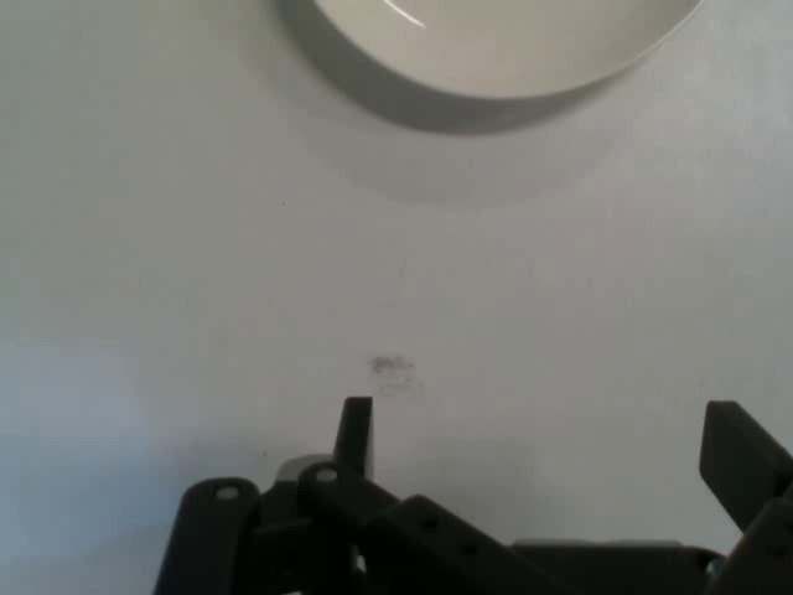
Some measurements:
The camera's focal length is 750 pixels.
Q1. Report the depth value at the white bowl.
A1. 28.6 cm

